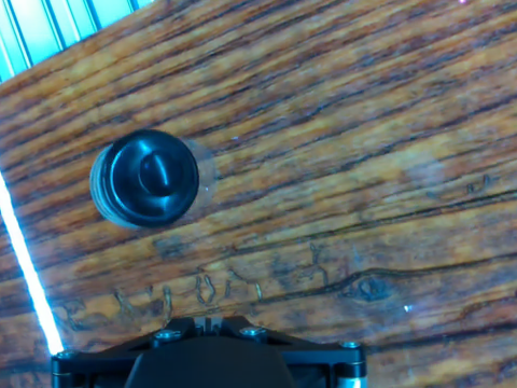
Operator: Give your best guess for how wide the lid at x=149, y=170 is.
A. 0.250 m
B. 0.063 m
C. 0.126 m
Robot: B.
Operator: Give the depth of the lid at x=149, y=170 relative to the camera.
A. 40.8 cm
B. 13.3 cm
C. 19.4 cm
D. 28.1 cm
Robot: D.
